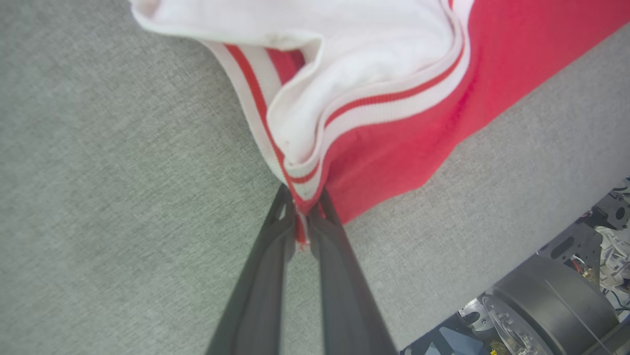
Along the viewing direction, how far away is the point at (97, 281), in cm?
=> The camera is 11.6 cm from the point at (97, 281).
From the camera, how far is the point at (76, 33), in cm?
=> Roughly 9.6 cm.
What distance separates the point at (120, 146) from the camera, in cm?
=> Estimated at 10.6 cm.
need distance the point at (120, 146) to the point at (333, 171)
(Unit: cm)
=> That's roughly 9.7 cm.
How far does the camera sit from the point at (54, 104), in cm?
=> Its depth is about 10.0 cm.
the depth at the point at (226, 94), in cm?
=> 10.7 cm.
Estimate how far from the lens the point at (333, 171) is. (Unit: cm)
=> About 11.4 cm from the camera.
